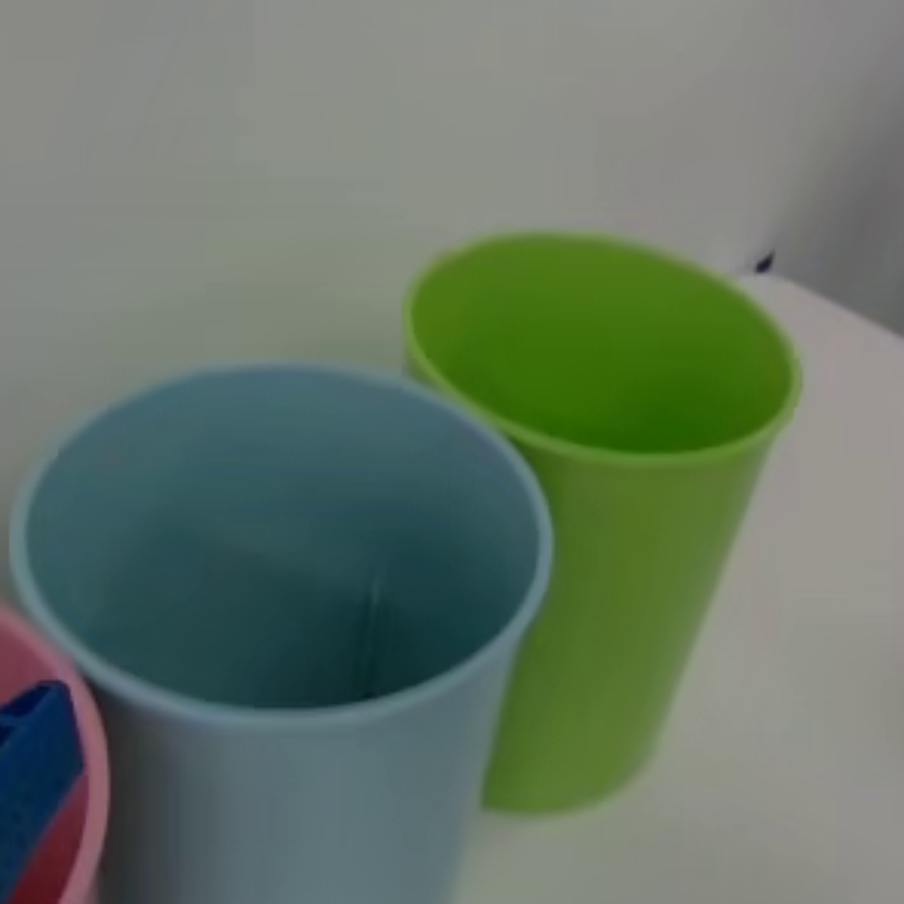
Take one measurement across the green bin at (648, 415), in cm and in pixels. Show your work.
Physical size ≈ 22.3 cm
Edges: (581, 238), (665, 712)
Size in the image = √((665 − 581)² + (712 − 238)²) = 481 px
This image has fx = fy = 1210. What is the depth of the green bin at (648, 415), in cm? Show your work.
Depth = focal length × physical size ÷ size in the image = 1210 × 22.3 ÷ 481 = 56.1 cm
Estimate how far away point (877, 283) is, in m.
1.345
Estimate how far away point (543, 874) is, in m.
0.534
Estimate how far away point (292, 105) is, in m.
0.525
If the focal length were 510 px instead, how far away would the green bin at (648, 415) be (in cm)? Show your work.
Depth = focal length × physical size ÷ size in the image = 510 × 22.3 ÷ 481 = 23.6 cm
